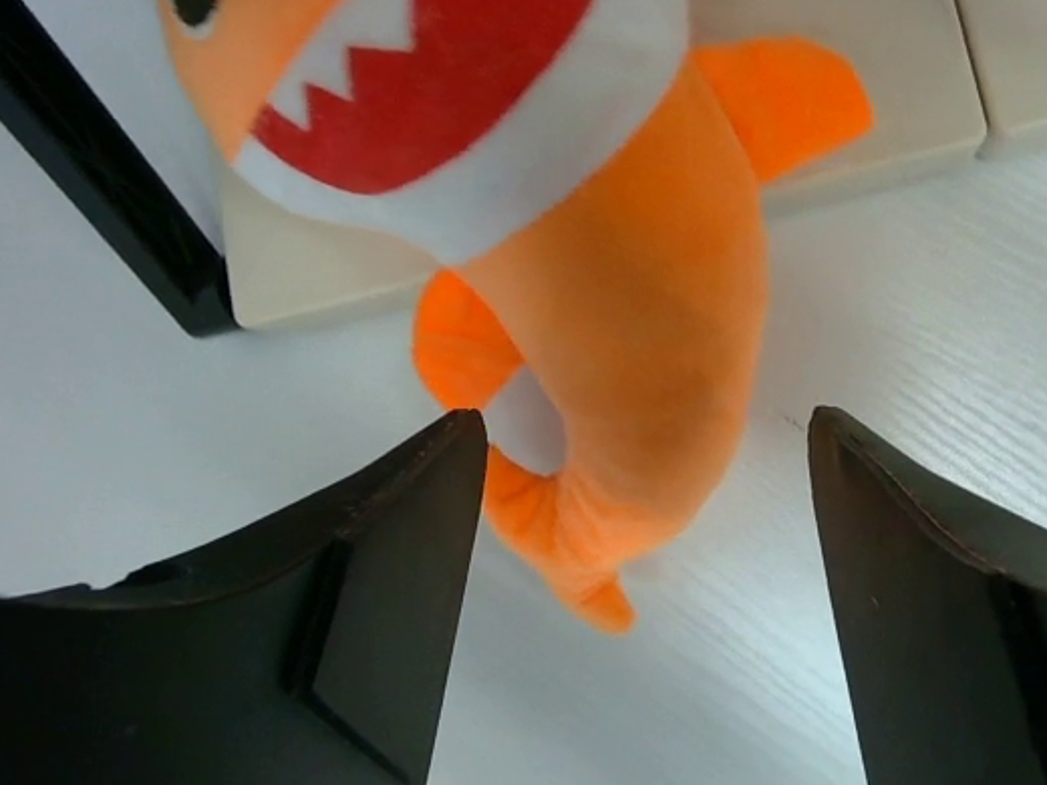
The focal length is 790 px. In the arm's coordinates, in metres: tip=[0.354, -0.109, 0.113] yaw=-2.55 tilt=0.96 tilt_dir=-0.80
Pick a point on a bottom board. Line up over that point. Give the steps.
Bottom board: at (830, 7)
Going straight down, the gripper lands at: (682, 421)
Gap right in the image ≈ 0.035 m
Gap up in the image ≈ 0.111 m
Image right, in the arm's axes = (cos(yaw), sin(yaw)) = (cos(-2.55), sin(-2.55)) = (-0.830, -0.558)
Image up, in the arm's axes = (-sin(yaw), cos(yaw)) = (0.558, -0.830)
Move = gap right × image right + gap up × image up = 0.035 × (-0.830, -0.558) + 0.111 × (0.558, -0.830) = (0.033, -0.112) m
Target = tip + move = (0.354, -0.109) + (0.033, -0.112) = (0.387, -0.221) m
Distance to move = √(0.033² + (-0.112)²) = 0.117 m
Lined up already (within 0.02 m)? 0.117 ≥ 0.02, so no
